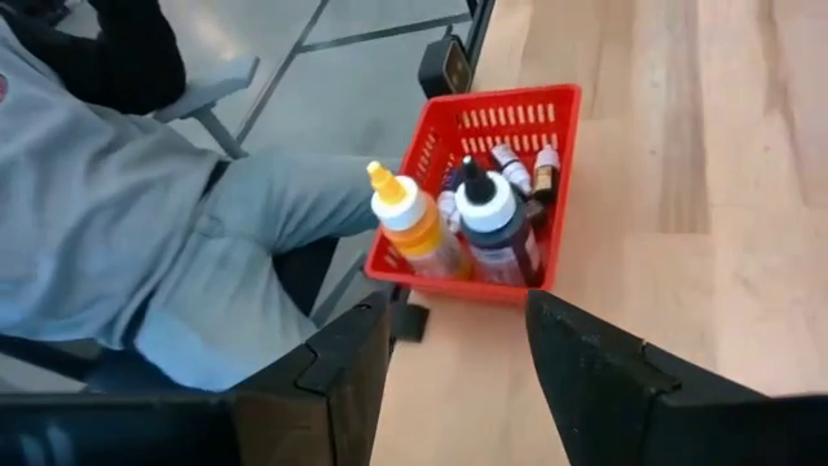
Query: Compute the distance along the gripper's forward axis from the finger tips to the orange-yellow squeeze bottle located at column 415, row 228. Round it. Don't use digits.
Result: twelve centimetres
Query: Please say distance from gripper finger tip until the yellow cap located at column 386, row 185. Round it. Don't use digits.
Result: twelve centimetres
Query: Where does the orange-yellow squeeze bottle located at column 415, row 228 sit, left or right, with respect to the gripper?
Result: left
